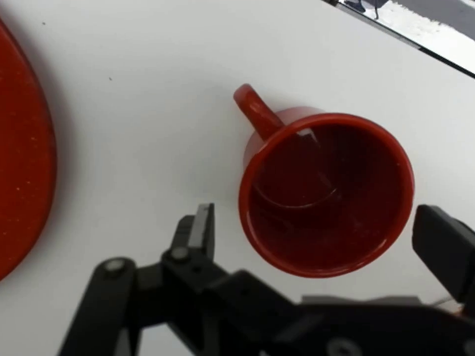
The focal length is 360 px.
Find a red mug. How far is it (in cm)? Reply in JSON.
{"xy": [328, 186], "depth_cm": 26.9}
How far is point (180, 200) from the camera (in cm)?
27.4
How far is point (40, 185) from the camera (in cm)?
24.6
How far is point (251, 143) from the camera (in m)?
0.239
